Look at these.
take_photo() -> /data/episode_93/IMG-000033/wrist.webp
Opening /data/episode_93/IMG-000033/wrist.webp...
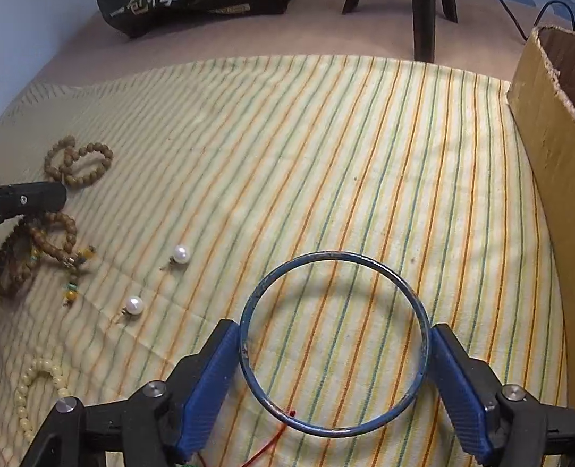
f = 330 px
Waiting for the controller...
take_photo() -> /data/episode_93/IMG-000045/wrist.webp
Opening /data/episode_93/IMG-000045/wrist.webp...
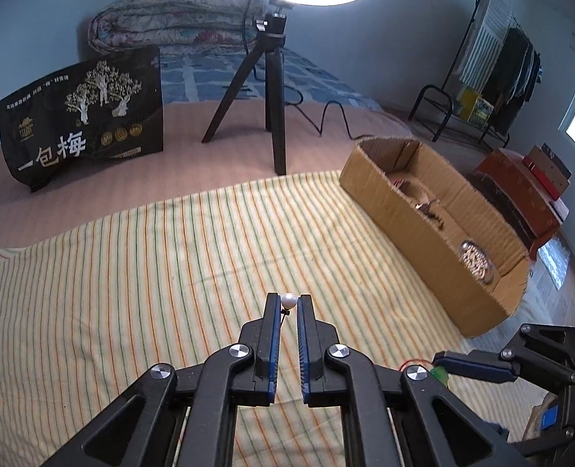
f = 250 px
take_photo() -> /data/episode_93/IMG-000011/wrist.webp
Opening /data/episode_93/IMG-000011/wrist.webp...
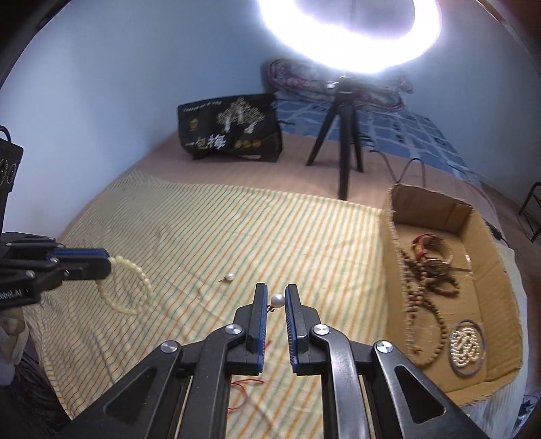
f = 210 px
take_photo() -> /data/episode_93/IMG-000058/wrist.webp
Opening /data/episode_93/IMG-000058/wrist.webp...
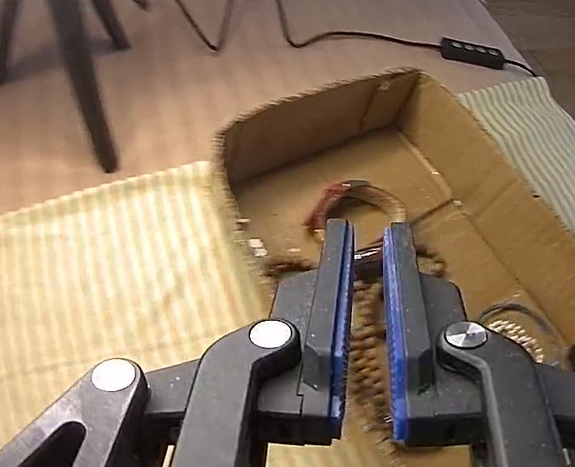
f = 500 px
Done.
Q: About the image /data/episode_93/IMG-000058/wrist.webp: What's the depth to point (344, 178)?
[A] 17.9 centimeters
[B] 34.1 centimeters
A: B
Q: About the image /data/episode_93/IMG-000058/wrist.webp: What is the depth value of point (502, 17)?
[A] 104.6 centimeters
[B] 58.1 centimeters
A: A
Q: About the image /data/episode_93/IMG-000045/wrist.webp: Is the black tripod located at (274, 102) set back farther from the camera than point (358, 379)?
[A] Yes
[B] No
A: A
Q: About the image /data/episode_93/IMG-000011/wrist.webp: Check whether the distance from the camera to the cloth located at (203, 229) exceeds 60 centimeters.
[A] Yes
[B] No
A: B
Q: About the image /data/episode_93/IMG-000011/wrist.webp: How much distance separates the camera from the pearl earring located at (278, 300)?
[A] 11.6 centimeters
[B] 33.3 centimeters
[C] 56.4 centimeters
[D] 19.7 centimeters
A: A
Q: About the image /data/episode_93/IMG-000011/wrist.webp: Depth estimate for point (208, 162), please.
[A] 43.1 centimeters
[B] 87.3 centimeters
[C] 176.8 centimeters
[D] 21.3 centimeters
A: A
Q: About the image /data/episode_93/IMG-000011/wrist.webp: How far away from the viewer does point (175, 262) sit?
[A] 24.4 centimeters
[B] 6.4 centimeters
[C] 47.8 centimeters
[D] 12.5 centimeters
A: A
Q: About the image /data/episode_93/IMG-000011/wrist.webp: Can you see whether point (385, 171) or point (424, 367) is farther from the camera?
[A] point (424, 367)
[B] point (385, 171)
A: B
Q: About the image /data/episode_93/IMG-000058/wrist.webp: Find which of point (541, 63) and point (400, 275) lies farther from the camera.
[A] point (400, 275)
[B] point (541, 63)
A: B
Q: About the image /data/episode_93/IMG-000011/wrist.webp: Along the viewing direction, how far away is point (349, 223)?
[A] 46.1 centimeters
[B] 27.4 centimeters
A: B
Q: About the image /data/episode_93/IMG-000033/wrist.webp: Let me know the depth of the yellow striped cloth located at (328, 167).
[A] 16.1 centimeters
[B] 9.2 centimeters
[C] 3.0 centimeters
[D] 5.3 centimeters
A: A
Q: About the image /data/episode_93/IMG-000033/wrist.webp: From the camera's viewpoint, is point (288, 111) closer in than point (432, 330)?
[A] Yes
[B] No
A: B
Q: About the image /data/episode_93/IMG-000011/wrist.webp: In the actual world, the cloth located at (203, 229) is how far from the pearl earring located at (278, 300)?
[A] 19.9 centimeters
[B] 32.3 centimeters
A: A
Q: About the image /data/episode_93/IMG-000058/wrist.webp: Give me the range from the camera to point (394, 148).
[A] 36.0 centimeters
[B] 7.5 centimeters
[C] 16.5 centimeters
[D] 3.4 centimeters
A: A
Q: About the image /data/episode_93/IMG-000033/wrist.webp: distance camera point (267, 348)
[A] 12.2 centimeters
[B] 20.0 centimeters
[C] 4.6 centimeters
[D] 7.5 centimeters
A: A
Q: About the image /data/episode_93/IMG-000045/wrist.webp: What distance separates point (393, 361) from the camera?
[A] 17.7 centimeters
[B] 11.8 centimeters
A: A
